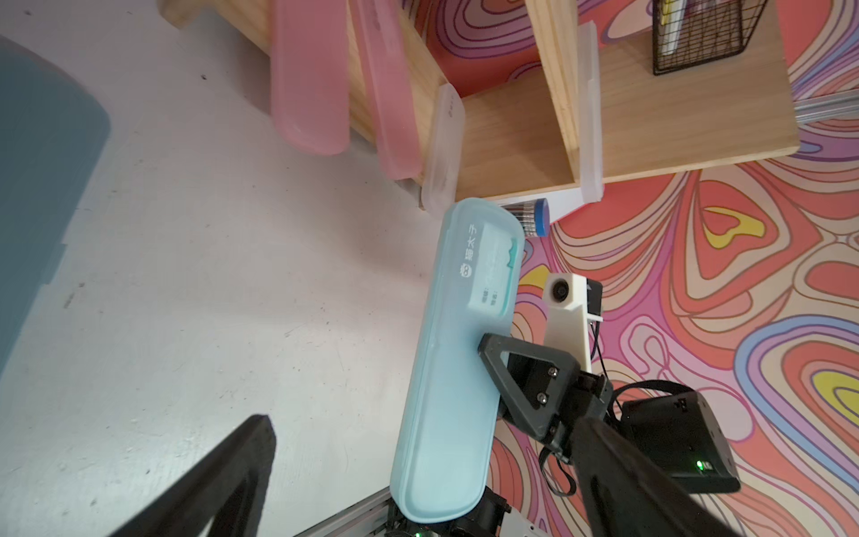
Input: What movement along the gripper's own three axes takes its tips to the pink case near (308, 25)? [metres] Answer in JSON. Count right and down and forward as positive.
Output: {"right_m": -0.110, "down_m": -0.146, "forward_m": 0.270}
